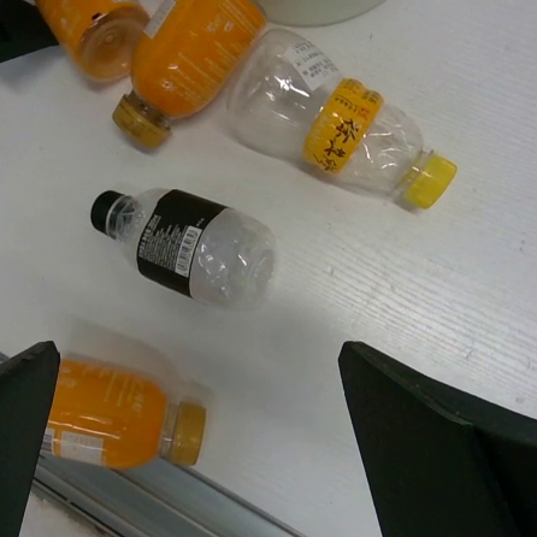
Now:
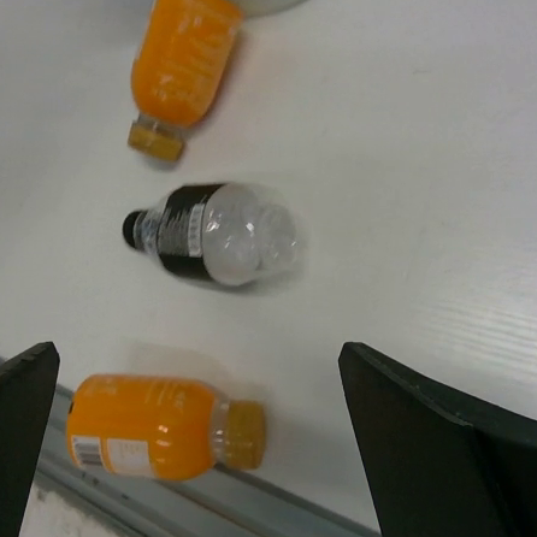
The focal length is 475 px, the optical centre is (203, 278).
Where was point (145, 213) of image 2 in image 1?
[124, 202]
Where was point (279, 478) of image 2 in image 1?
[205, 469]
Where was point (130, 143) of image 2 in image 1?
[114, 117]
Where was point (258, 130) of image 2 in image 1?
[249, 145]
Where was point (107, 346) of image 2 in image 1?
[49, 316]
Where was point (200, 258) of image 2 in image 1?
[186, 278]
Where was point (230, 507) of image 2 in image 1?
[155, 486]
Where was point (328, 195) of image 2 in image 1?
[302, 232]
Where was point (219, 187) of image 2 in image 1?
[218, 212]
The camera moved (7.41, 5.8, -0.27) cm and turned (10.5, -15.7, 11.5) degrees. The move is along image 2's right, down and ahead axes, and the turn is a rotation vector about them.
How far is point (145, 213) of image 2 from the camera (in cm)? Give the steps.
In image 1: (124, 202)
Lens distortion: small
Corrected for the turn = (124, 202) rotated by (-10.5, 15.7, -11.5) degrees = (250, 294)
Parallax in x = 250 - 145 = 105 px
Pixels from centre = 250 - 203 = 47 px
Depth = (focal length * move right - pixels from centre * move ahead) / parallax = (475 * 7.41 - 47 * (-0.27)) / 105 = (3519.75 - (-12.69)) / 105 = 3532.44 / 105 = 33.6 cm
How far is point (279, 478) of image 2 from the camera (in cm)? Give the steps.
In image 1: (205, 469)
Lens distortion: small
Corrected for the turn = (205, 469) rotated by (-10.5, 15.7, -11.5) degrees = (400, 574)
Parallax in x = 400 - 279 = 121 px
Pixels from centre = 400 - 203 = 197 px
Depth = (focal length * move right - pixels from centre * move ahead) / parallax = (475 * 7.41 - 197 * (-0.27)) / 121 = (3519.75 - (-53.19)) / 121 = 3572.94 / 121 = 29.5 cm
